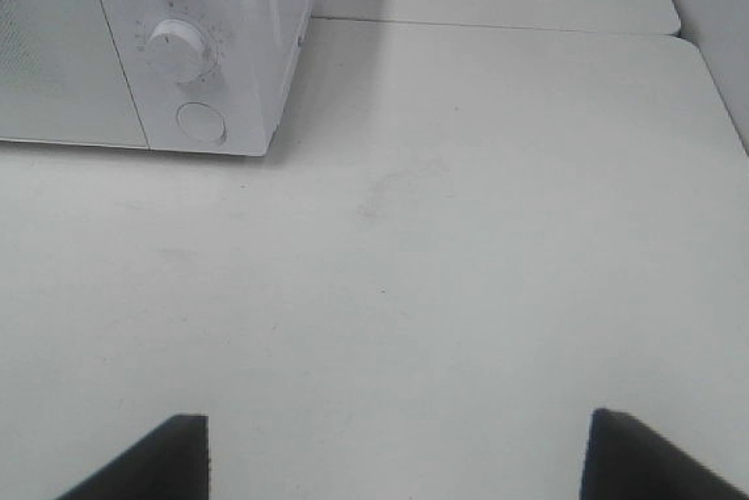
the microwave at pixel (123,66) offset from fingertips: 18.4 cm left, then 5.4 cm up, then 39.1 cm forward
